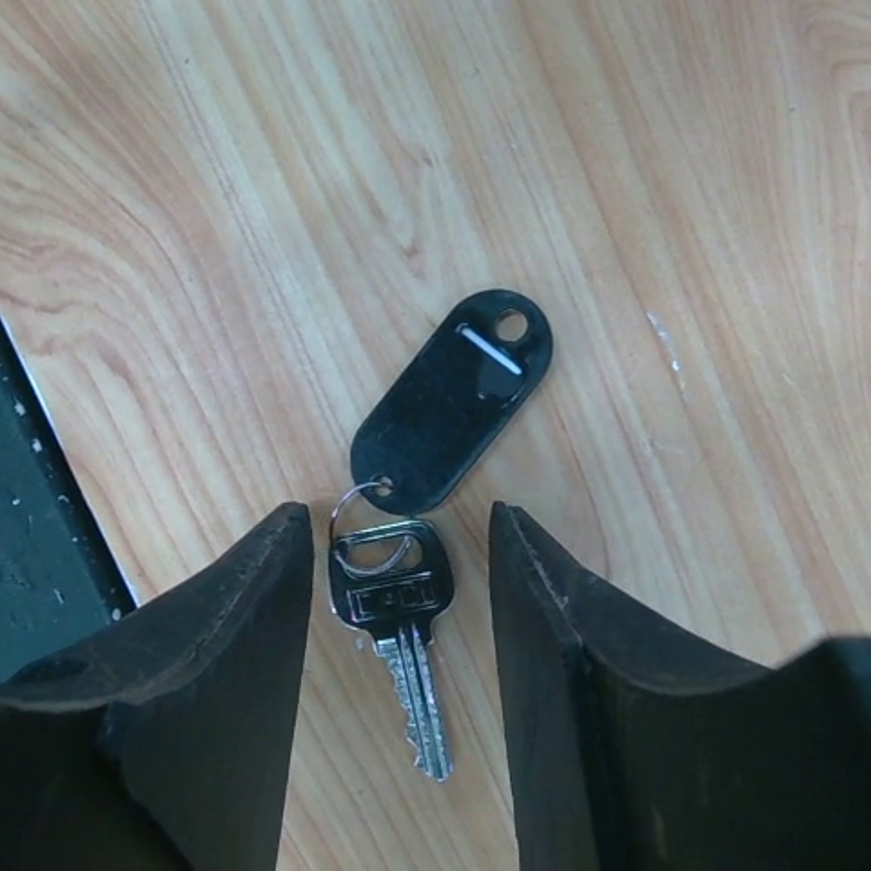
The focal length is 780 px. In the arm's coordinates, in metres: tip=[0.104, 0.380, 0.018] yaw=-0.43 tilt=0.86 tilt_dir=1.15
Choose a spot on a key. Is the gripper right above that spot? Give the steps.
Key: pixel (385, 599)
Going straight down, the gripper lands at: (373, 521)
Offset right in the picture: about 0.002 m
Offset up in the picture: about -0.016 m
Picture right, in the arm's axes = (cos(yaw), sin(yaw)) = (cos(-0.43), sin(-0.43)) = (0.909, -0.417)
Picture up, in the arm's axes = (-sin(yaw), cos(yaw)) = (0.417, 0.909)
Move = offset right * picture right + offset up * picture up = 0.002 * (0.909, -0.417) + (-0.016) * (0.417, 0.909) = (-0.005, -0.015) m
Goal = tip + move = (0.104, 0.380) + (-0.005, -0.015) = (0.099, 0.365) m
Length of the move = sqrt((-0.005)^2 + (-0.015)^2) = 0.016 m
Lined up (within 0.02 m)? 0.016 < 0.02, so yes
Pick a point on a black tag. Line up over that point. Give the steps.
Black tag: pixel (470, 376)
Going straight down, the gripper lands at: (373, 521)
Offset right in the picture: about 0.019 m
Offset up in the picture: about 0.028 m
Picture right, in the arm's axes = (cos(yaw), sin(yaw)) = (cos(-0.43), sin(-0.43)) = (0.909, -0.417)
Picture up, in the arm's axes = (-sin(yaw), cos(yaw)) = (0.417, 0.909)
Move = offset right * picture right + offset up * picture up = 0.019 * (0.909, -0.417) + 0.028 * (0.417, 0.909) = (0.029, 0.018) m
Goal = tip + move = (0.104, 0.380) + (0.029, 0.018) = (0.133, 0.398) m
Length of the move = sqrt(0.029^2 + 0.018^2) = 0.034 m
Lined up before the move (within 0.02 m)? 0.034 >= 0.02, so no
